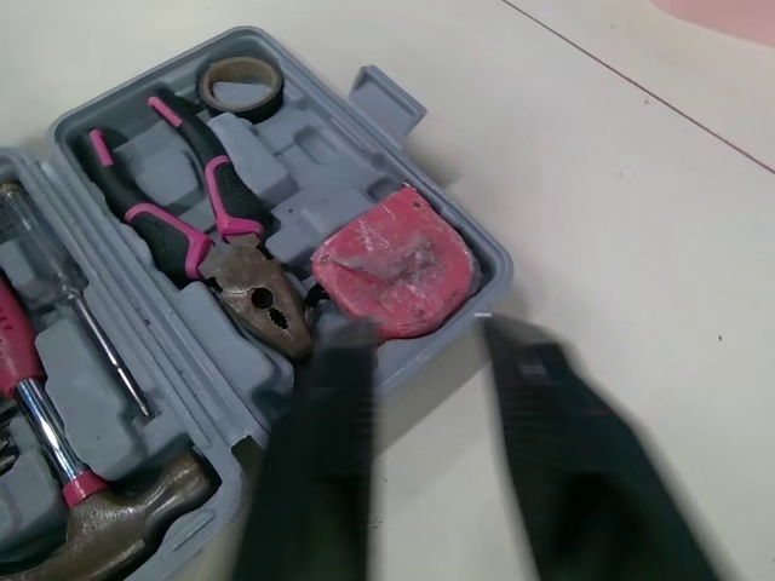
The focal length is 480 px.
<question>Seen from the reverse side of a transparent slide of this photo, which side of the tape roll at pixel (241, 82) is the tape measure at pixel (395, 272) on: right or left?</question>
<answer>left</answer>
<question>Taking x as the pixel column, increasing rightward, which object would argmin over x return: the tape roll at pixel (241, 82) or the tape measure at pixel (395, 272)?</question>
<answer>the tape roll</answer>
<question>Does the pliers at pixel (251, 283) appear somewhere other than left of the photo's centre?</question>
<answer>no</answer>
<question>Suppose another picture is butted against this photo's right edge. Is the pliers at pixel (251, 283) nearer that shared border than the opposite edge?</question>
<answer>no</answer>
